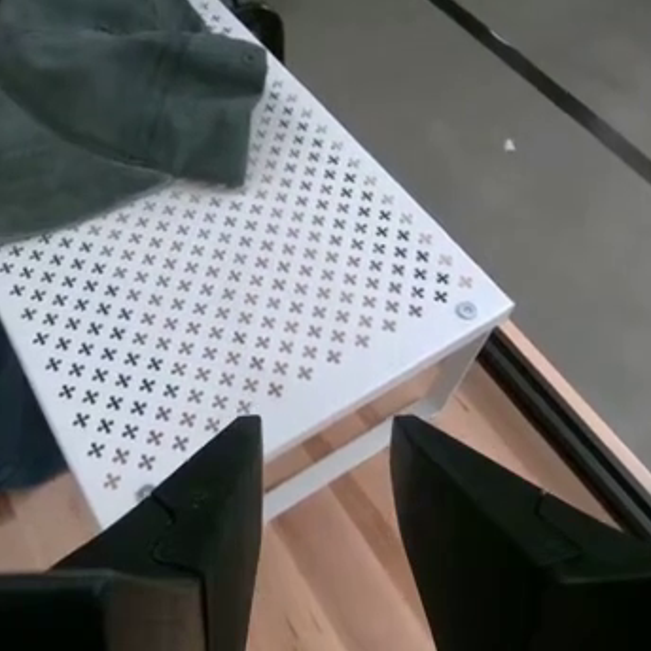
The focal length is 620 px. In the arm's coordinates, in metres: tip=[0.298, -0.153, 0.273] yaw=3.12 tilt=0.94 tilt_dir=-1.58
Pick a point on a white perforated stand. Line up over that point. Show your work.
White perforated stand: pixel (267, 298)
Going straight down, the gripper lands at: (307, 638)
Error right in the image ~ -0.018 m
Error up in the image ~ 0.135 m
Image right, in the arm's axes = (cos(yaw), sin(yaw)) = (cos(3.12), sin(3.12)) = (-1.000, 0.022)
Image up, in the arm's axes = (-sin(yaw), cos(yaw)) = (-0.022, -1.000)
Move = error right * image right + error up * image up = -0.018 * (-1.000, 0.022) + 0.135 * (-0.022, -1.000) = (0.015, -0.135) m
New position = tip + move = (0.298, -0.153) + (0.015, -0.135) = (0.313, -0.288) m
Length of the move = sqrt(0.015**2 + (-0.135)**2) = 0.136 m
Lined up before moving (within 0.02 m)? 0.136 >= 0.02, so no
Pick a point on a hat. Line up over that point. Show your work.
Hat: pixel (89, 106)
Going straight down, the gripper lands at: (307, 638)
Error right in the image ~ -0.106 m
Error up in the image ~ 0.218 m
Image right, in the arm's axes = (cos(yaw), sin(yaw)) = (cos(3.12), sin(3.12)) = (-1.000, 0.022)
Image up, in the arm's axes = (-sin(yaw), cos(yaw)) = (-0.022, -1.000)
Move = error right * image right + error up * image up = -0.106 * (-1.000, 0.022) + 0.218 * (-0.022, -1.000) = (0.101, -0.220) m
New position = tip + move = (0.298, -0.153) + (0.101, -0.220) = (0.399, -0.373) m
Length of the move = sqrt(0.101**2 + (-0.220)**2) = 0.242 m
Lined up before moving (within 0.02 m)? 0.242 >= 0.02, so no
